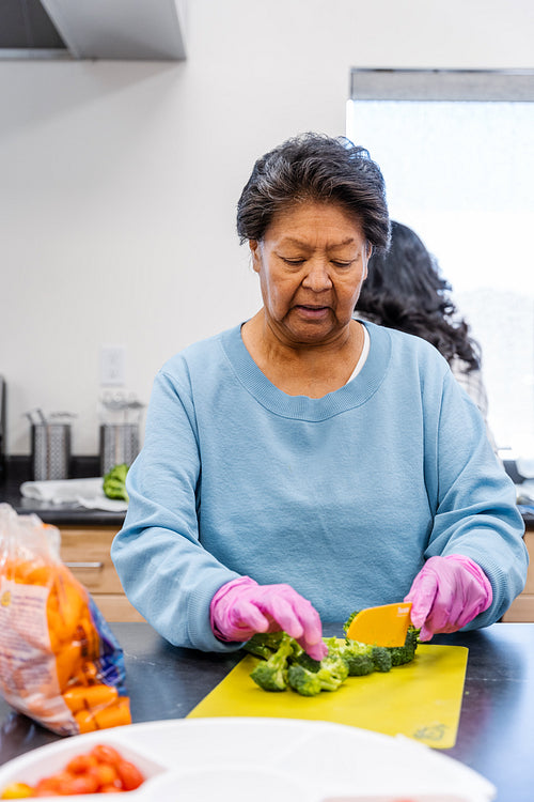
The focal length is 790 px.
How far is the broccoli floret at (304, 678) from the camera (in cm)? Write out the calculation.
Edges: (288, 683), (321, 683)
Actual size ≈ 3.5 cm
Size in pixels = 321 - 288 = 33 px
Distance from the camera = focal length * actual size / size in pixels = 790 * 3.5 / 33 = 83.8 cm
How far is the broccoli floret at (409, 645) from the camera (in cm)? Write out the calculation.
Edges: (419, 631), (392, 666)
Actual size ≈ 5.4 cm
Size in pixels = sqrt((419 - 392)^2 + (666 - 631)^2) = 44 px
Distance from the camera = focal length * actual size / size in pixels = 790 * 5.4 / 44 = 97.0 cm
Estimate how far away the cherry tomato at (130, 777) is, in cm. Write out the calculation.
Edges: (118, 764), (138, 788)
Actual size ≈ 2.4 cm
Size in pixels = sqrt((138 - 118)^2 + (788 - 764)^2) = 31 px
Distance from the camera = focal length * actual size / size in pixels = 790 * 2.4 / 31 = 61.2 cm
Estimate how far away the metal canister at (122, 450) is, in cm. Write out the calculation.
Edges: (103, 424), (103, 476)
Actual size ≈ 16.6 cm
Size in pixels = 476 - 424 = 52 px
Distance from the camera = focal length * actual size / size in pixels = 790 * 16.6 / 52 = 252.2 cm
